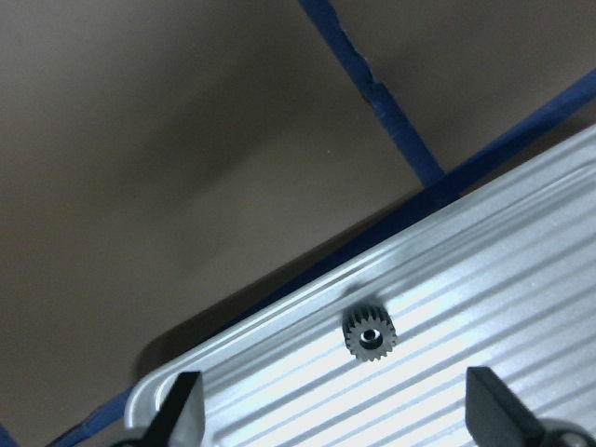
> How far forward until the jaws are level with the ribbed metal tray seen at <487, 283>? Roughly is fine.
3 centimetres
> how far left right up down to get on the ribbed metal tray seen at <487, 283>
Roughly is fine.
right: 7 centimetres, up: 3 centimetres
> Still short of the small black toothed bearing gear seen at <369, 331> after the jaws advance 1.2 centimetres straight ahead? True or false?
true
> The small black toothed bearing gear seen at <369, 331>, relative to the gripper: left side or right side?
right
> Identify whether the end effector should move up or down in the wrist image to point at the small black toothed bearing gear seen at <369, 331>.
up
